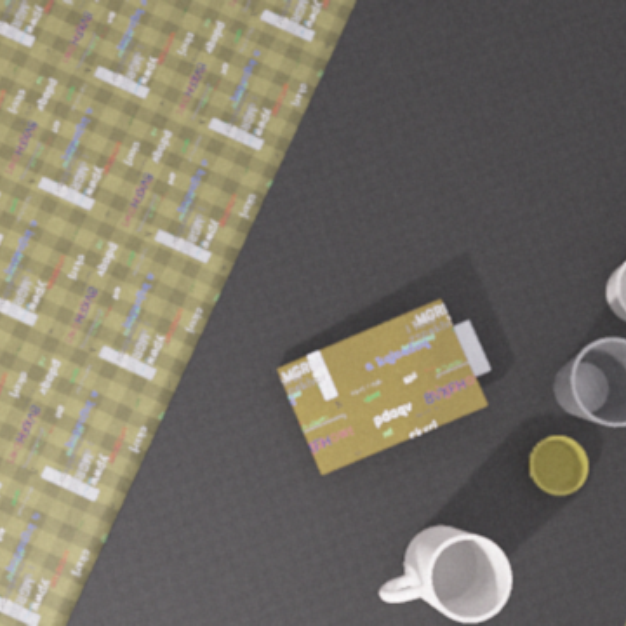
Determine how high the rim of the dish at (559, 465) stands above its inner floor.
20 mm
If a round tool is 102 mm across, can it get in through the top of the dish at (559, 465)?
No
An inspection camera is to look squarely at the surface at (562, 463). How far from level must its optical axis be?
89 deg
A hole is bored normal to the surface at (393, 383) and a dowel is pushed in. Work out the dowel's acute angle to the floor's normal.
9 deg
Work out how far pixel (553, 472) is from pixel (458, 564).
135 mm
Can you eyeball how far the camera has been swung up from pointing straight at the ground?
9 deg
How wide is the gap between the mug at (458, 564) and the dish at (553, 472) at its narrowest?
85 mm
